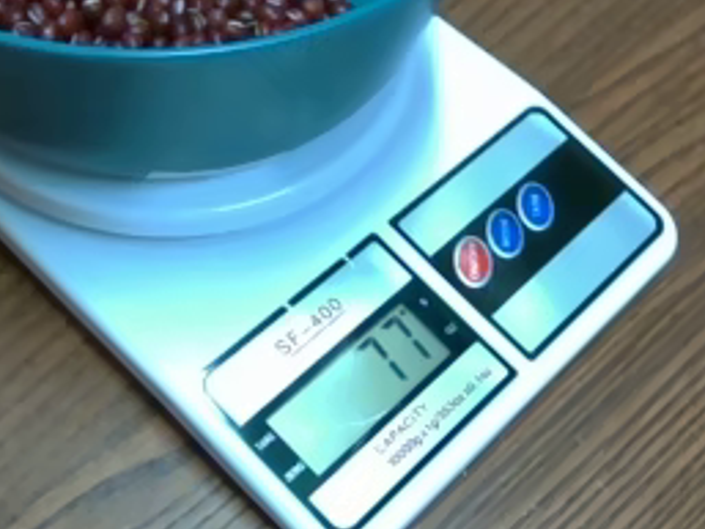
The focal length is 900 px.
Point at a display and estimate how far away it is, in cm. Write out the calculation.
Location: (388, 360)
Edges: (294, 450), (425, 324)
Size in the image = √((425 − 294)² + (450 − 324)²) = 182 px
True size ≈ 5.0 cm
Distance from the camera = focal length × true size / size in the image = 900 × 5.0 / 182 = 24.7 cm
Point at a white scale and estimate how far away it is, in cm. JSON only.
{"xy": [349, 291], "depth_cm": 24.0}
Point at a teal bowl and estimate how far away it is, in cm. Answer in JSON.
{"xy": [119, 111], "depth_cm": 18.2}
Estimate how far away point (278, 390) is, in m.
0.23
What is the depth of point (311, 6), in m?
0.25
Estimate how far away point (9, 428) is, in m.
0.24
